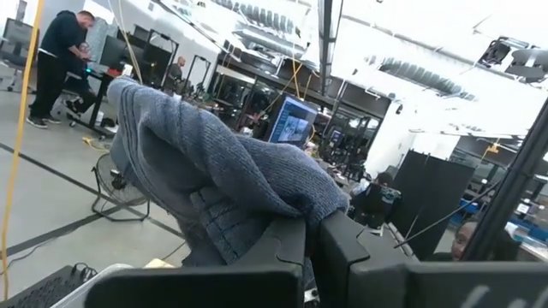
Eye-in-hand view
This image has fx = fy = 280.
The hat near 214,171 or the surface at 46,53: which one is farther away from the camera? the surface at 46,53
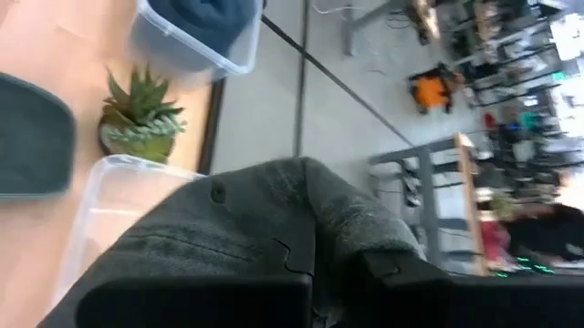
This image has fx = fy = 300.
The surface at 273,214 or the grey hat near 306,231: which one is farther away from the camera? the surface at 273,214
